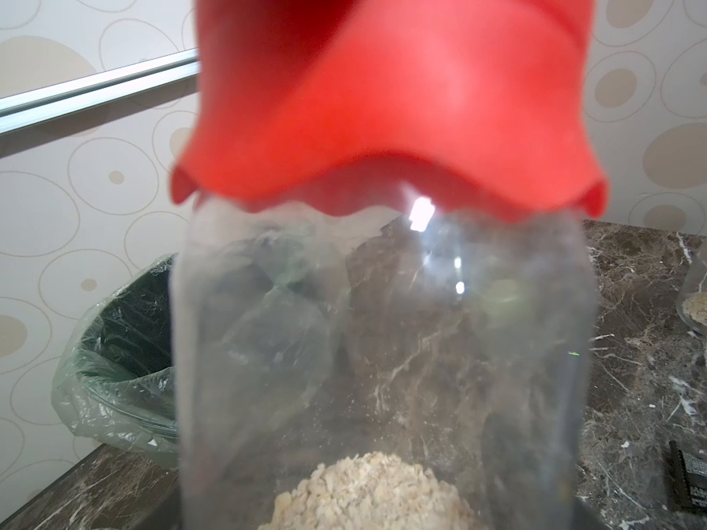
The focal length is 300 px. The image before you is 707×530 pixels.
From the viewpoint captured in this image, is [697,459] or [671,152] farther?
[671,152]

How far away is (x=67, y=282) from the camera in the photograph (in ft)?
1.510

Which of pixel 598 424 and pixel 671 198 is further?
pixel 671 198

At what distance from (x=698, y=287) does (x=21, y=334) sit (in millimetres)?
888

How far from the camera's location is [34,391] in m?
0.465

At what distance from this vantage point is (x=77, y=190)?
441 millimetres

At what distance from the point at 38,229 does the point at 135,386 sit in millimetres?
393

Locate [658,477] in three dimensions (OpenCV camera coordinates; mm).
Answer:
(287, 187, 262)

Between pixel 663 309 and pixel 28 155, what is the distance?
860 mm

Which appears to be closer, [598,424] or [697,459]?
[697,459]

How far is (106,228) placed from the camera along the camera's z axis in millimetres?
473

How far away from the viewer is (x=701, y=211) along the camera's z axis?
1.603ft

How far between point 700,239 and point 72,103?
92.8cm

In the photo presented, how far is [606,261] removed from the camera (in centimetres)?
47.3

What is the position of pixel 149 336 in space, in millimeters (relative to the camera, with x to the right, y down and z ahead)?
(-209, 69, 318)

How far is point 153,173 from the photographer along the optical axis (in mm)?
494

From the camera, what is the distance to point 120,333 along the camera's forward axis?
11.37 inches
